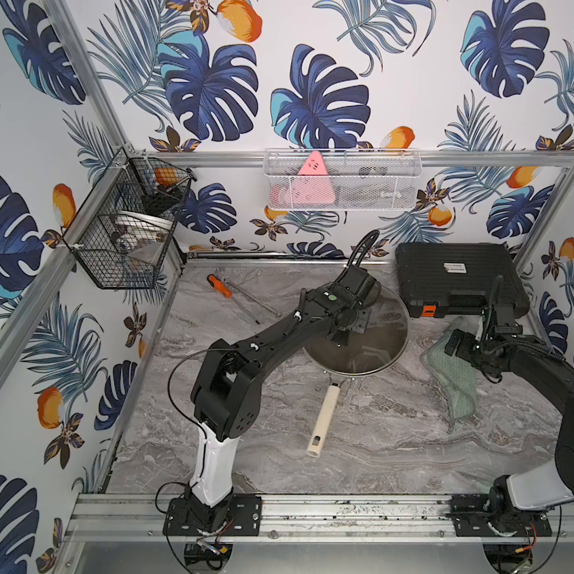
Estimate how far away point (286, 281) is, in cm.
116.8
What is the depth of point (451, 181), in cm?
102.2
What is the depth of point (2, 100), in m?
0.599
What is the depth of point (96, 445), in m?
0.848
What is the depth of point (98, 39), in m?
0.756
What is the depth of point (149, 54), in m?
0.775
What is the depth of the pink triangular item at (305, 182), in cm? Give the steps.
Edges: (305, 161), (305, 204)
Actual span ≈ 10.7 cm
Span in the image = 204 − 161 = 43 px
Focal length ≈ 360 px
Depth = focal length × actual span / span in the image = 360 × 10.7 / 43 = 89.6 cm
